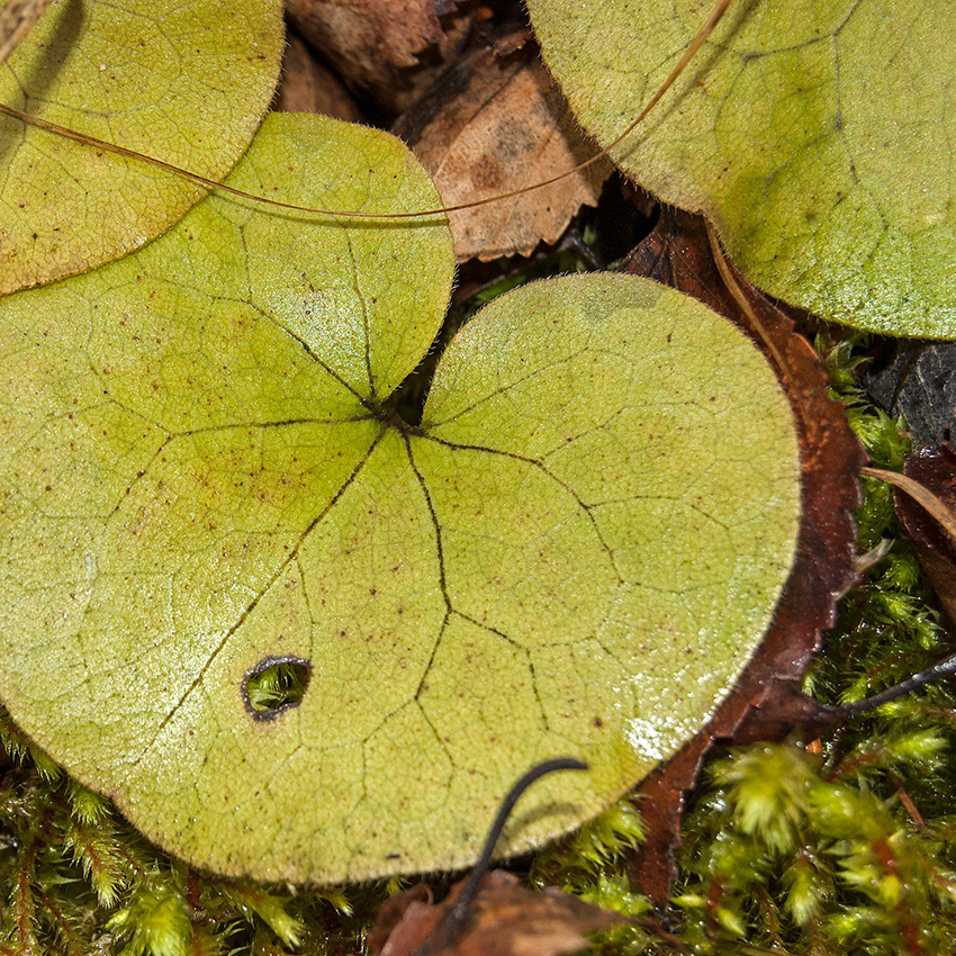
1. What distance separates the thin curved stem at (487, 851) from the kidney-shaped leaf at (358, 523), in cm? Answer in JSON.
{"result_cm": 2.4}
2. How far does the camera sit from the kidney-shaped leaf at (358, 523), in cm? Answer in JSON.
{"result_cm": 8.6}
3. Distance of the thin curved stem at (487, 851) from the lens, in cm? Answer in JSON.
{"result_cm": 7.8}
